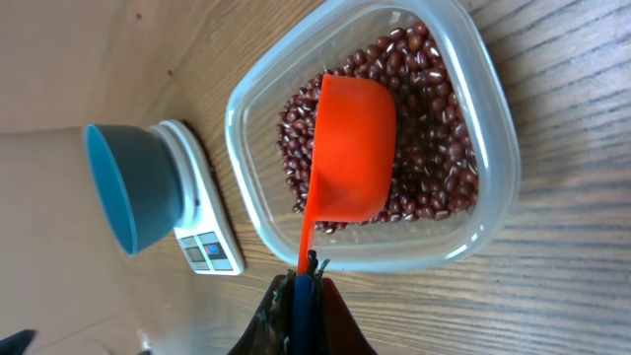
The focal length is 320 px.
Find the distance between the spot at pixel 483,331 and the camera.
A) 95 millimeters
B) 194 millimeters
B
Who's farther from the camera here, the spot at pixel 193,315 or the spot at pixel 220,44?
A) the spot at pixel 220,44
B) the spot at pixel 193,315
B
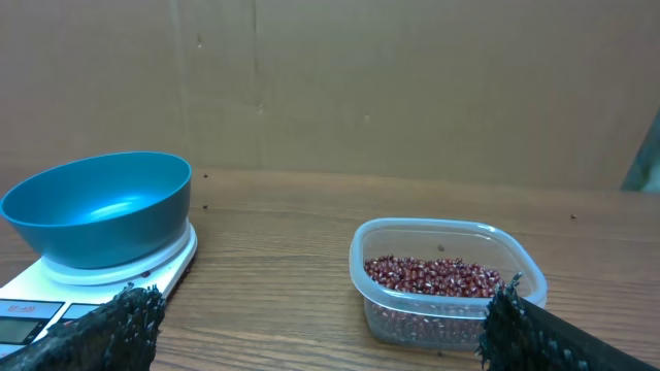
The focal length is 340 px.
Find the distance between the spot at pixel 54,171 and the camera.
A) 518 millimeters
B) 369 millimeters
B
Who's farther from the camera here, the spot at pixel 603,269 or the spot at pixel 292,54?
A) the spot at pixel 603,269
B) the spot at pixel 292,54
B
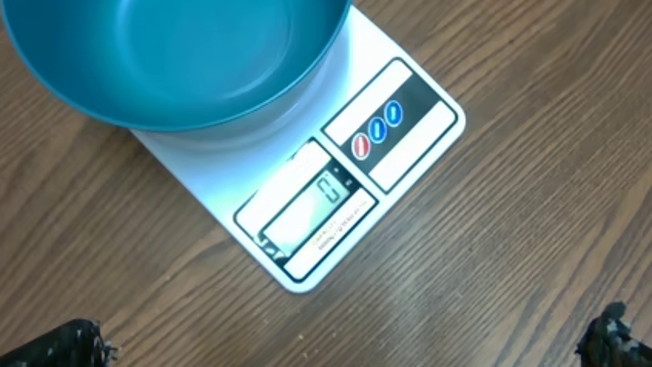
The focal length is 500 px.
Find the distance between the spot at pixel 211,290 and the camera.
A) 111 millimeters
B) 307 millimeters
C) 509 millimeters
D) 185 millimeters
B
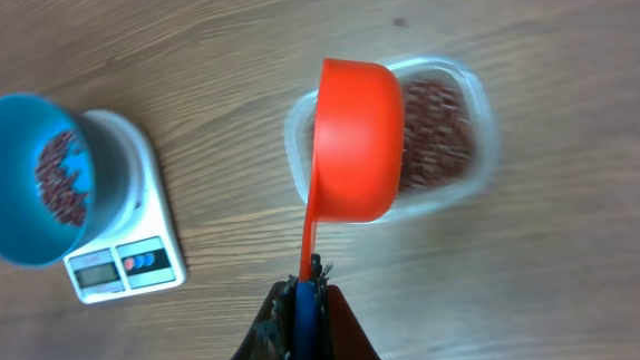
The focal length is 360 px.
Find the distance between the spot at pixel 41,302 and the camera.
A) 484 millimeters
B) 1002 millimeters
A
